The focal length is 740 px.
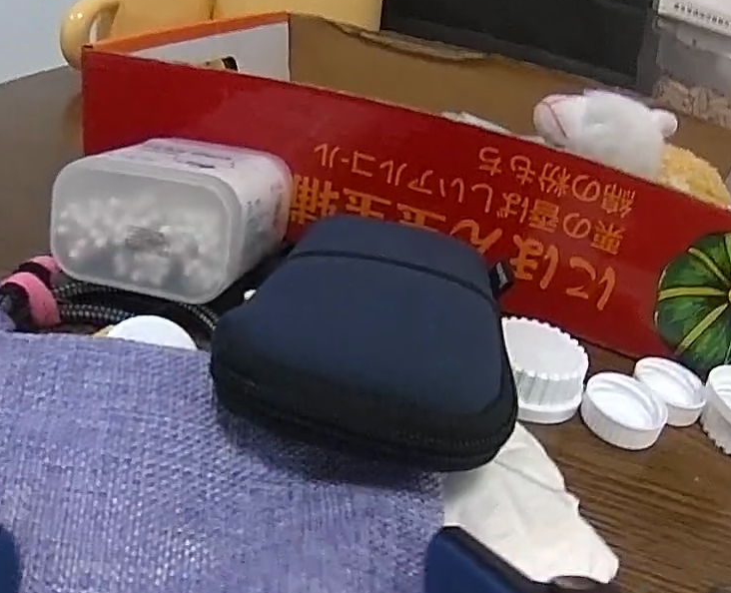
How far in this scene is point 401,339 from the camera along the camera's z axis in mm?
174

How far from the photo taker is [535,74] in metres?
0.46

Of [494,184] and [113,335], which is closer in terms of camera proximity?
[113,335]

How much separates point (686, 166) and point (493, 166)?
15.6 cm

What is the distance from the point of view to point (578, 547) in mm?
177

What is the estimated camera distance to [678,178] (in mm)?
360

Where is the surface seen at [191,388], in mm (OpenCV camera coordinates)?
(-41, 22, 173)

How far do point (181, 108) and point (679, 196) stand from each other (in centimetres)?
19.9

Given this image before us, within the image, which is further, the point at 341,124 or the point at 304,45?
the point at 304,45

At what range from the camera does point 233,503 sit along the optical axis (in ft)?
0.51

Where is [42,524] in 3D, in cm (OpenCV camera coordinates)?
(-6.5, 4.6, 13.6)

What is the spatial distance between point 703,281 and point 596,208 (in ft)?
0.16

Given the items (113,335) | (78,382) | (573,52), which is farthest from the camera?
(573,52)

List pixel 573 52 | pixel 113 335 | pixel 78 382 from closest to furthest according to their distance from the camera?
pixel 78 382, pixel 113 335, pixel 573 52

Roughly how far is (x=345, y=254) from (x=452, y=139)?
79 millimetres

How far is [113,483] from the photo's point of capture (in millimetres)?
148

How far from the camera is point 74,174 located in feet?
0.72

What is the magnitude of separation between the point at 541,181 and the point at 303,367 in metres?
0.14

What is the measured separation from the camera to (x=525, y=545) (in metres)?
0.17

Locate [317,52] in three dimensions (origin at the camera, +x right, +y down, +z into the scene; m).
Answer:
(-0.029, -0.170, 0.499)

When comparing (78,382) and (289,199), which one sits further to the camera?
(289,199)

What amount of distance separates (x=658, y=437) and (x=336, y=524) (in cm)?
13.6

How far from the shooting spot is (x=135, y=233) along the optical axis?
22.1 cm
